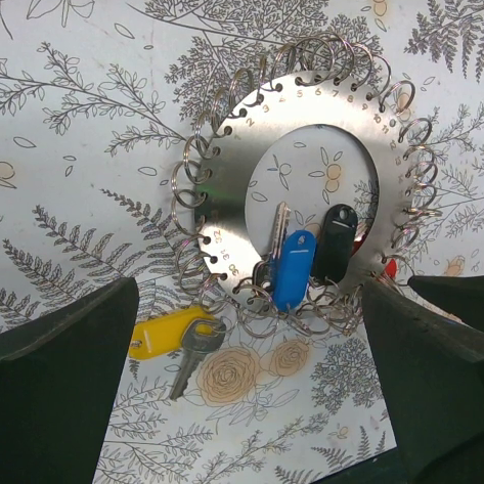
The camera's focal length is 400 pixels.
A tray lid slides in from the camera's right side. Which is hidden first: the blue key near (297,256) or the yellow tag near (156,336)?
the blue key
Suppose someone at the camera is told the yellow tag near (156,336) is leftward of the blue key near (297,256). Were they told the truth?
yes
